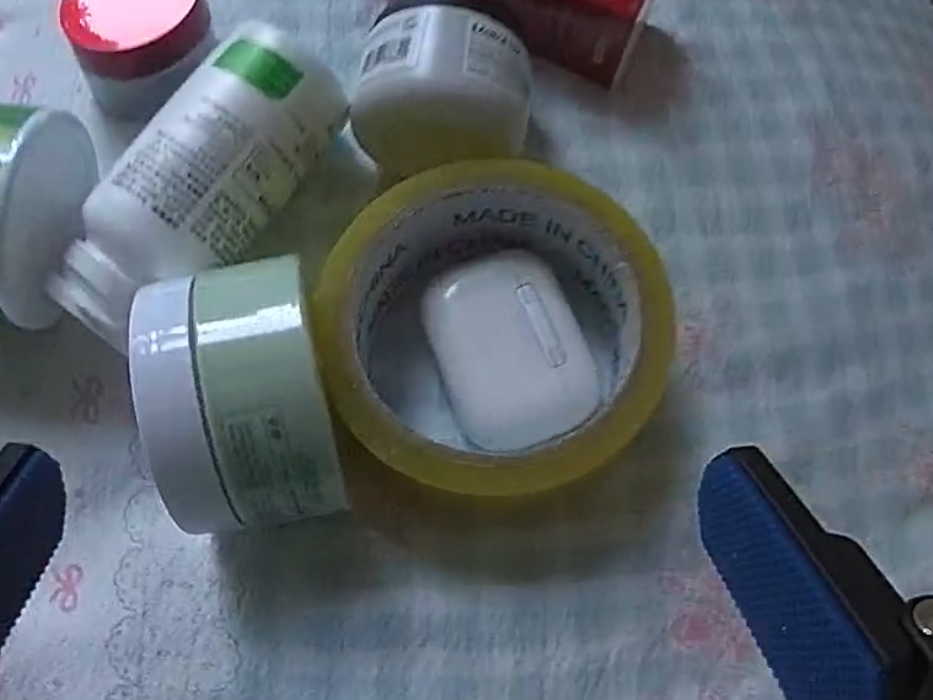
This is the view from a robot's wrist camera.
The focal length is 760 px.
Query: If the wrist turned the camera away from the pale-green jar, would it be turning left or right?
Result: right
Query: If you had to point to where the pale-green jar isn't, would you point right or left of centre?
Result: right
